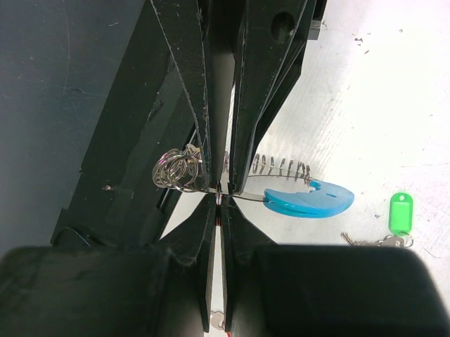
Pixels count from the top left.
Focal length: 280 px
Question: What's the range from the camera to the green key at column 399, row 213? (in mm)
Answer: 308 mm from the camera.

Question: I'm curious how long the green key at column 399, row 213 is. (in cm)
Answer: It measures roughly 4.8 cm.

